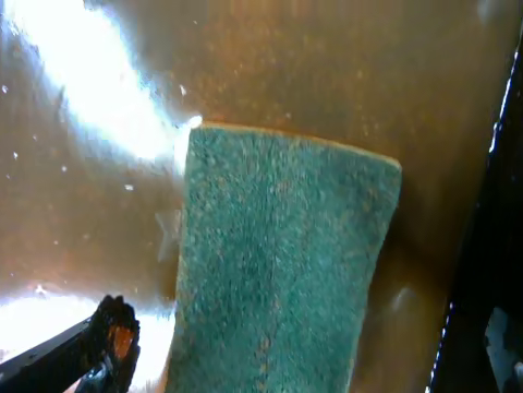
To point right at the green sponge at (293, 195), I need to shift 0.004 metres left and 0.033 metres up.
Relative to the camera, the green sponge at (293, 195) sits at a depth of 0.090 metres.
